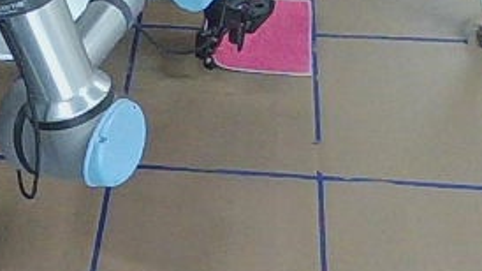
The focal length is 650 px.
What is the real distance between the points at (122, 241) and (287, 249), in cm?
29.5
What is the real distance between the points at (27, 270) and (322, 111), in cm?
66.4
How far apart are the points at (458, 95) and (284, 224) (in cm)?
50.0
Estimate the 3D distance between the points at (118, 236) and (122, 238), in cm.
0.7
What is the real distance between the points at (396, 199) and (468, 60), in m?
0.42
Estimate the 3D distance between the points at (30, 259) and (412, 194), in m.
0.71
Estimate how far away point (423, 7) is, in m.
1.51
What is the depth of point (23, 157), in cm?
87.8
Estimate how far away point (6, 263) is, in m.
1.13
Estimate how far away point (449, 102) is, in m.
1.35
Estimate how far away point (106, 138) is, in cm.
80.9
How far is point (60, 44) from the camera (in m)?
0.76
